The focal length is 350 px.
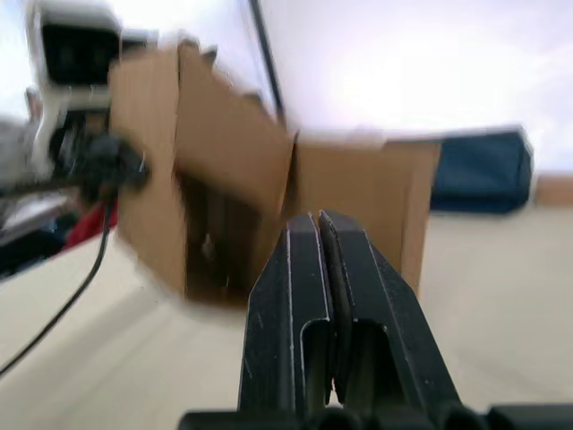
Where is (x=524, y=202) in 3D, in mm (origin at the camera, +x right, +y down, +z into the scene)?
(316, -14, 464)

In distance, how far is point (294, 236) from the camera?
0.254 ft

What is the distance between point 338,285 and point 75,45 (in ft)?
0.678

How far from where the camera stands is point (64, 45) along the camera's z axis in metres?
0.188

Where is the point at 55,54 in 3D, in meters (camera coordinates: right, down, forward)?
(-0.126, -0.086, 0.188)

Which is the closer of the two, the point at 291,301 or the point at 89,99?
the point at 291,301

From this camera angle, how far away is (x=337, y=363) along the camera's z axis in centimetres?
6.5

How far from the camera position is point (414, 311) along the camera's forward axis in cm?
6.3

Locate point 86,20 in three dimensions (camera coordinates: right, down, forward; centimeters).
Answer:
(-10.9, -10.5, 18.9)

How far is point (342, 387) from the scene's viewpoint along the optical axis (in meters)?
0.067

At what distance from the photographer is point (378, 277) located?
6.7cm

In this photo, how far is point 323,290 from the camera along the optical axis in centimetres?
6.4

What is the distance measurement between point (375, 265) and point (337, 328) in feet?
0.048

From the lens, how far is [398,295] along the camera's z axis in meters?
0.065

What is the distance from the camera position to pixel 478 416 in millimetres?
54

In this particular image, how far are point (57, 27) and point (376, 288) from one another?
213mm

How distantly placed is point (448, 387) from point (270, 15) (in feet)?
3.138

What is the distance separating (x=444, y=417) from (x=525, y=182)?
507mm

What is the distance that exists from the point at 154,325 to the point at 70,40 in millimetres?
311

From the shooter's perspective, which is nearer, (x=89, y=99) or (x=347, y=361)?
(x=347, y=361)
